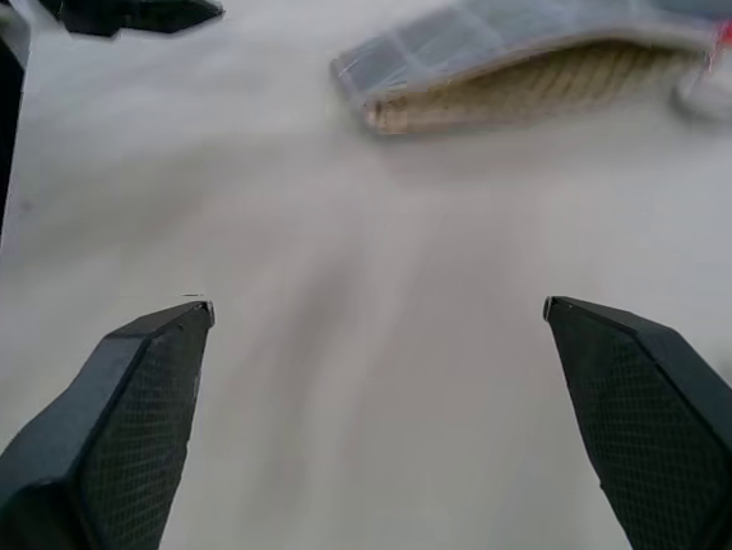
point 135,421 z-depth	7 centimeters
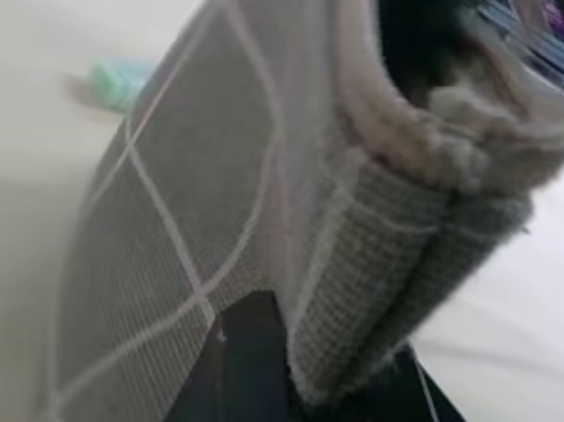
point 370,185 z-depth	6 centimeters
